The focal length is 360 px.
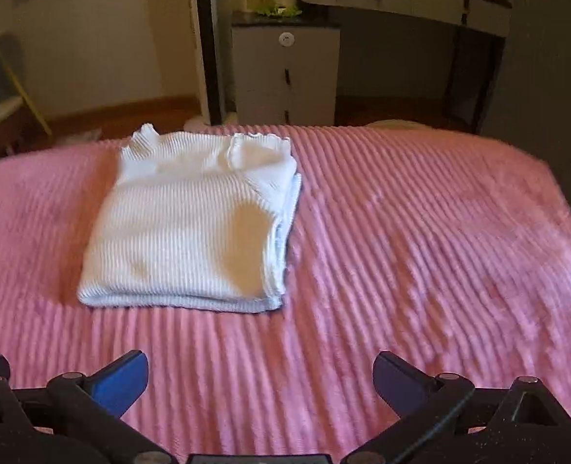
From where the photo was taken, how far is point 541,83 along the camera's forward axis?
41.28 inches

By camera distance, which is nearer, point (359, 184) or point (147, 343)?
point (147, 343)

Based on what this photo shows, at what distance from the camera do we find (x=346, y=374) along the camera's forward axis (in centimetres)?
28.0

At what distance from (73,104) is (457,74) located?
2.06 m

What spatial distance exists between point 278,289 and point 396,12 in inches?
51.00

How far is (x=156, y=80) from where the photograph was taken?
167.8cm

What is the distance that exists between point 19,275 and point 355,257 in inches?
15.02

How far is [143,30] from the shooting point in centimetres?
148.1

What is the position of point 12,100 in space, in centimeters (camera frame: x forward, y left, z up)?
(143.1, 141.6, 75.2)

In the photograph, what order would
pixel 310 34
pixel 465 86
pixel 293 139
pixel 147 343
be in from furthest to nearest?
1. pixel 465 86
2. pixel 310 34
3. pixel 293 139
4. pixel 147 343

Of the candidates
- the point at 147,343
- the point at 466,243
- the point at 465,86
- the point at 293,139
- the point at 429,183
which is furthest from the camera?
the point at 465,86

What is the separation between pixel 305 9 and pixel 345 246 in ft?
4.37

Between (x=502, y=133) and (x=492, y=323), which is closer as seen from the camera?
(x=492, y=323)

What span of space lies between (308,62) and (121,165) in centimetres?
104.5

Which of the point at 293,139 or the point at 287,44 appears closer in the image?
the point at 293,139

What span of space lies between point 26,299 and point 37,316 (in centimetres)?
3.0

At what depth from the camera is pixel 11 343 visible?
27.5 cm

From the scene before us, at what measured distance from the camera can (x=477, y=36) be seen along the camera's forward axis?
1.41 meters

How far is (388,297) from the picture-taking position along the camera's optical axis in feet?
1.10

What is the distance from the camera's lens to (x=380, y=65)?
1690 millimetres

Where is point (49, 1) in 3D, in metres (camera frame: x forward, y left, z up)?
(1.240, 1.117, 1.189)

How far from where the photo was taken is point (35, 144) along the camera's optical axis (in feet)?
5.20

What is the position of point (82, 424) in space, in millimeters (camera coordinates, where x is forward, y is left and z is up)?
(60, 43, -40)
